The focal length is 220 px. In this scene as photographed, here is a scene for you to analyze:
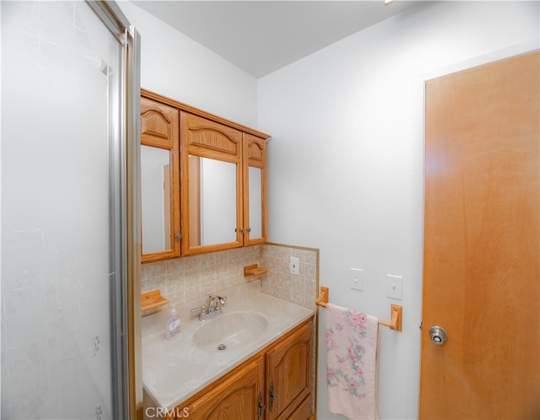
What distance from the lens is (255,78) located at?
71.1 inches

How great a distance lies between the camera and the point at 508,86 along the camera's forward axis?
0.89 meters

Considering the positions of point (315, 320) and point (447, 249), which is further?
point (315, 320)

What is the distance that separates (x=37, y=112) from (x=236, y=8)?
1.17 m

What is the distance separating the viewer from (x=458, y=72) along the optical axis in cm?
99

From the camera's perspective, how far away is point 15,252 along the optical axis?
399 millimetres

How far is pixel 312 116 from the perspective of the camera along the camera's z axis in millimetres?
1500

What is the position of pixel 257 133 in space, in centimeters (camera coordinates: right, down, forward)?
(-9, -54, 155)

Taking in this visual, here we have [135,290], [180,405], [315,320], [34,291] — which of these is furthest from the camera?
[315,320]

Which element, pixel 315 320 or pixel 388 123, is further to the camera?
pixel 315 320

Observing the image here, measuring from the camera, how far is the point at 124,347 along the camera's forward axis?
2.13 feet

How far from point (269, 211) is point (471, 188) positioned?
3.89ft

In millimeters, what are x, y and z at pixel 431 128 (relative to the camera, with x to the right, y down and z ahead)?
(768, -387, 1048)

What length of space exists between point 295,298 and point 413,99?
140 cm

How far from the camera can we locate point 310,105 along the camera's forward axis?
4.96 feet

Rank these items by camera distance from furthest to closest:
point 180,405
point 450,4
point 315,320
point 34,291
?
point 315,320 → point 450,4 → point 180,405 → point 34,291

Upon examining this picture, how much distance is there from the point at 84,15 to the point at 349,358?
5.70 ft

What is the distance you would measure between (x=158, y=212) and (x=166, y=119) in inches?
18.2

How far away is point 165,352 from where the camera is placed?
1062 millimetres

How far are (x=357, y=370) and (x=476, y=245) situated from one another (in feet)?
2.94

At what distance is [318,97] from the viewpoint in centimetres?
147

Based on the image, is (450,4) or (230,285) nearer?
(450,4)

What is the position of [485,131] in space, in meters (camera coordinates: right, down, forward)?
(0.91, -0.33, 0.93)
